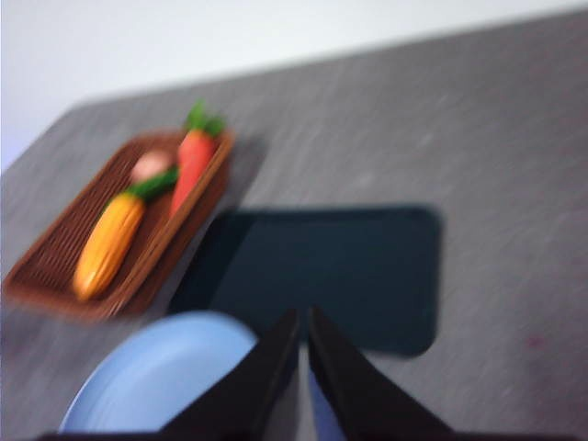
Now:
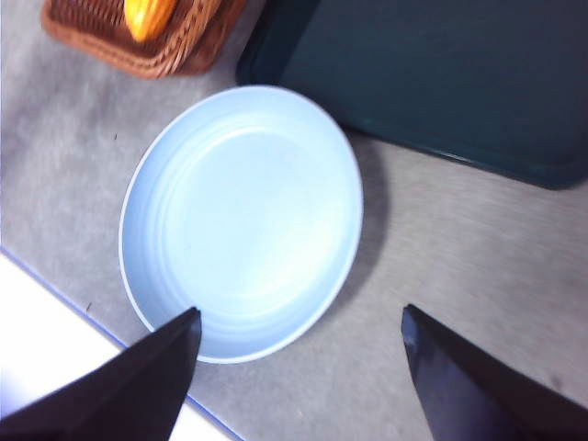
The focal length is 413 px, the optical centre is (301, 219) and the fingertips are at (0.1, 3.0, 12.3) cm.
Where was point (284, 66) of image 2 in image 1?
[212, 295]
